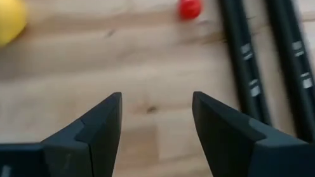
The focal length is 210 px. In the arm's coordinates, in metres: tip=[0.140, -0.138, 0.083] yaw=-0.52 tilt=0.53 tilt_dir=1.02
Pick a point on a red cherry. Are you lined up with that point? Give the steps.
Red cherry: pixel (191, 6)
Going straight down, the gripper lands at: (149, 100)
Error right in the picture ~ 0.043 m
Error up in the picture ~ 0.096 m
Picture right, in the arm's axes = (cos(yaw), sin(yaw)) = (cos(-0.52), sin(-0.52)) = (0.868, -0.497)
Picture up, in the arm's axes = (-sin(yaw), cos(yaw)) = (0.497, 0.868)
Move = error right * picture right + error up * picture up = 0.043 * (0.868, -0.497) + 0.096 * (0.497, 0.868) = (0.085, 0.062) m
New position = tip + move = (0.140, -0.138) + (0.085, 0.062) = (0.225, -0.076) m
Length of the move = sqrt(0.085**2 + 0.062**2) = 0.105 m
Lined up (within 0.02 m)? 0.105 >= 0.02, so no
